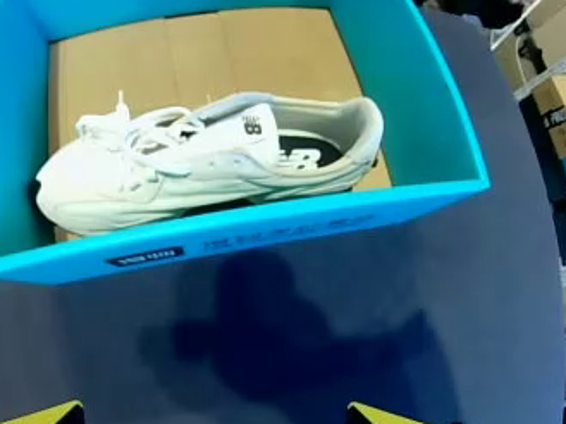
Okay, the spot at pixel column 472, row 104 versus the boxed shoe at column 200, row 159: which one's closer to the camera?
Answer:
The nearer one is the boxed shoe at column 200, row 159.
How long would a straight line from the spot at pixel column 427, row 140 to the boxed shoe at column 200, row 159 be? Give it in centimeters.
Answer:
I get 20.9 cm.
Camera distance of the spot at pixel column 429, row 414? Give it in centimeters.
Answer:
Depth: 34.6 cm.
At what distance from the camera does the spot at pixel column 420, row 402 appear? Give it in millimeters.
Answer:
It's about 346 mm away.
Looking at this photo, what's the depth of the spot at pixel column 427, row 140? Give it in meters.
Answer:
It's about 0.318 m away.
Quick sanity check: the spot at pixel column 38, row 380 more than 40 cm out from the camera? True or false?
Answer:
false
